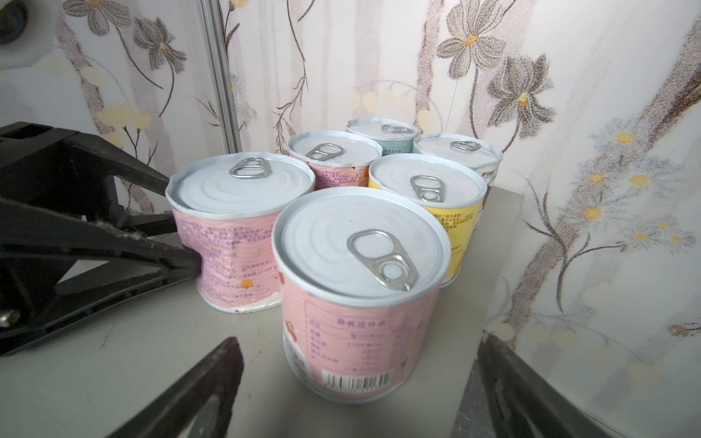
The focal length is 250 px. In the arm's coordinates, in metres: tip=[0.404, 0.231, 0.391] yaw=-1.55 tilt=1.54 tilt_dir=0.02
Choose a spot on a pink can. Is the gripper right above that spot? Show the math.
Pink can: at (361, 248)
Spot straight below the gripper: (357, 351)
Gap right in the image: about -0.001 m
Gap up in the image: about 0.023 m
Image right, in the arm's axes = (cos(yaw), sin(yaw)) = (cos(-1.55), sin(-1.55)) = (0.021, -1.000)
Image up, in the arm's axes = (-sin(yaw), cos(yaw)) = (1.000, 0.021)
Move = gap right * image right + gap up * image up = -0.001 * (0.021, -1.000) + 0.023 * (1.000, 0.021) = (0.023, 0.001) m
Target = tip + move = (0.404, 0.231) + (0.023, 0.001) = (0.427, 0.232) m
Distance to move = sqrt(0.023^2 + 0.001^2) = 0.023 m
Lined up (within 0.02 m)? 0.023 >= 0.02, so no
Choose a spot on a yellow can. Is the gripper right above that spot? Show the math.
Yellow can: at (441, 184)
Spot straight below the gripper: (357, 351)
Gap right in the image: about 0.051 m
Gap up in the image: about 0.086 m
Image right, in the arm's axes = (cos(yaw), sin(yaw)) = (cos(-1.55), sin(-1.55)) = (0.021, -1.000)
Image up, in the arm's axes = (-sin(yaw), cos(yaw)) = (1.000, 0.021)
Move = gap right * image right + gap up * image up = 0.051 * (0.021, -1.000) + 0.086 * (1.000, 0.021) = (0.087, -0.049) m
Target = tip + move = (0.404, 0.231) + (0.087, -0.049) = (0.491, 0.182) m
Distance to move = sqrt(0.087^2 + (-0.049)^2) = 0.100 m
Lined up (within 0.02 m)? 0.100 >= 0.02, so no
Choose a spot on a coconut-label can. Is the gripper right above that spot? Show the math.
Coconut-label can: at (395, 134)
Spot straight below the gripper: (357, 351)
Gap right in the image: about 0.035 m
Gap up in the image: about 0.189 m
Image right, in the arm's axes = (cos(yaw), sin(yaw)) = (cos(-1.55), sin(-1.55)) = (0.021, -1.000)
Image up, in the arm's axes = (-sin(yaw), cos(yaw)) = (1.000, 0.021)
Move = gap right * image right + gap up * image up = 0.035 * (0.021, -1.000) + 0.189 * (1.000, 0.021) = (0.190, -0.031) m
Target = tip + move = (0.404, 0.231) + (0.190, -0.031) = (0.594, 0.200) m
Distance to move = sqrt(0.190^2 + (-0.031)^2) = 0.193 m
Lined up (within 0.02 m)? 0.193 >= 0.02, so no
